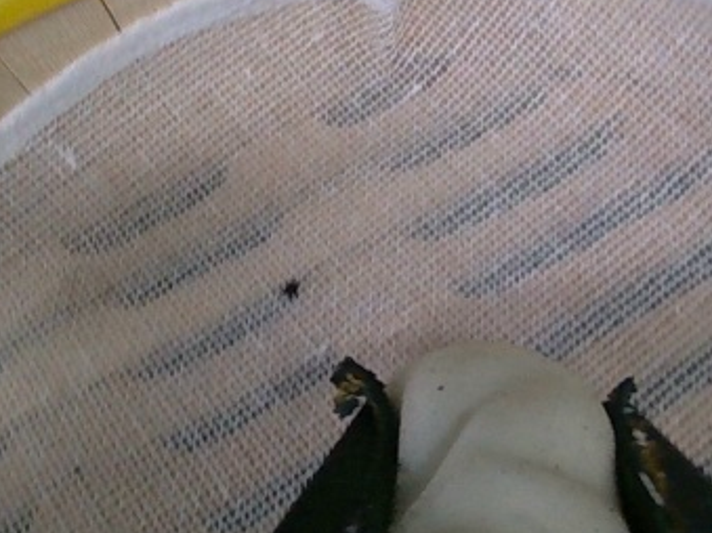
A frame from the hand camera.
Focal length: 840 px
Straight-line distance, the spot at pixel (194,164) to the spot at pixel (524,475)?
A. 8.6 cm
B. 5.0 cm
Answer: A
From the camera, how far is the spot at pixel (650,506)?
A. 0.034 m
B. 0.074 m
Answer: B
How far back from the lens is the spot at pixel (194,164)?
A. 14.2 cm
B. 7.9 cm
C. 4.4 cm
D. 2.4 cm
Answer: A
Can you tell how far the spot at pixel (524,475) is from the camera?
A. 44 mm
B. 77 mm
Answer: B
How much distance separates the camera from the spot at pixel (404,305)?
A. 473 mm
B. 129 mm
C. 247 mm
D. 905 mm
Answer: B
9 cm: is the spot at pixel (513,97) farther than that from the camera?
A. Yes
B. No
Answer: A
